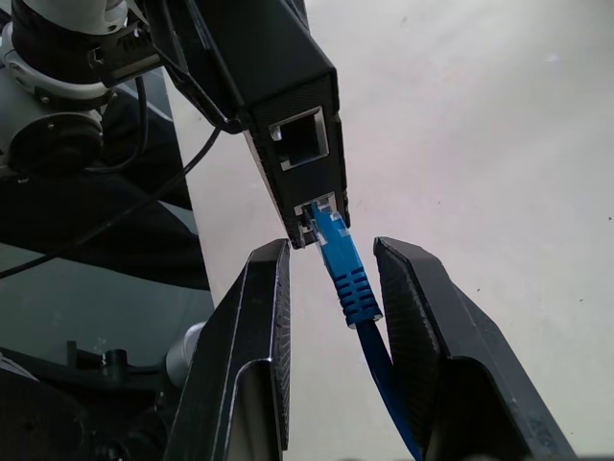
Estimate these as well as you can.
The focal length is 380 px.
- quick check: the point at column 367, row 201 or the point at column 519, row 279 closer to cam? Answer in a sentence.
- The point at column 519, row 279 is the nearer one.
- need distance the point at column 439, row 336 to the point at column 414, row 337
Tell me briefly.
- About 0.008 m apart.
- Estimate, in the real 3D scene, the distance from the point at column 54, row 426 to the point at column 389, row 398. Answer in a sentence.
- The distance is about 0.336 m.
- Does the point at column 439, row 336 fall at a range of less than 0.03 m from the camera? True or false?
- false
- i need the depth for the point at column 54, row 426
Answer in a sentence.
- I'd estimate 0.301 m.
